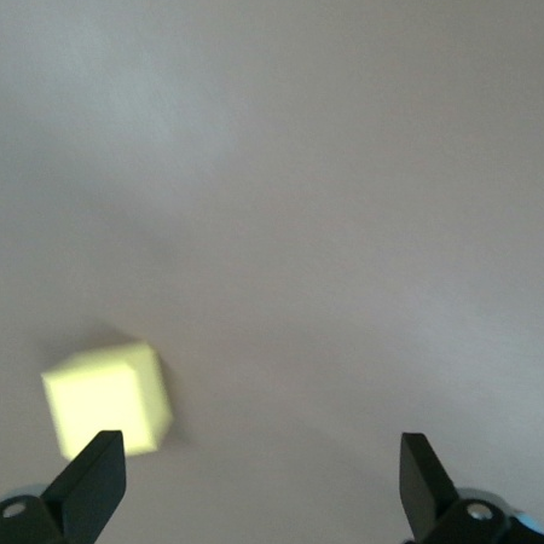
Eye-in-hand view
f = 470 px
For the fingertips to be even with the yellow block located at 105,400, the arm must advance 16.0 cm.
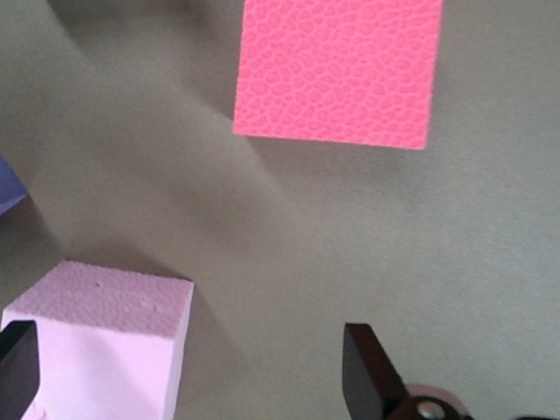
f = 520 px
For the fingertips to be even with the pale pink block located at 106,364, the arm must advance 0.7 cm.
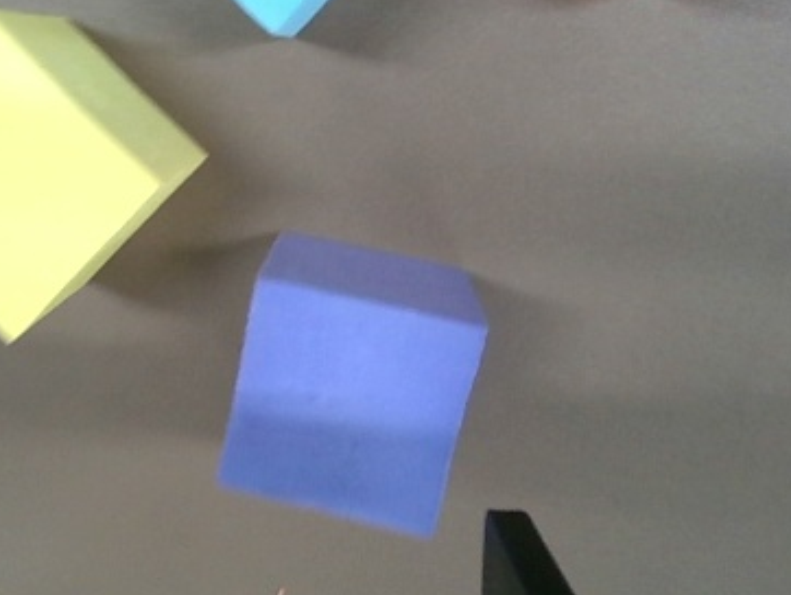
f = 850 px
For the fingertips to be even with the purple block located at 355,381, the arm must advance 5.5 cm.
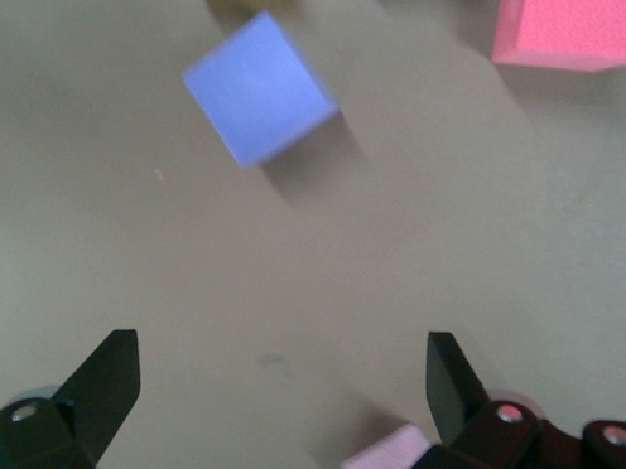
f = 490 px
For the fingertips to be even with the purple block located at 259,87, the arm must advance 10.9 cm.
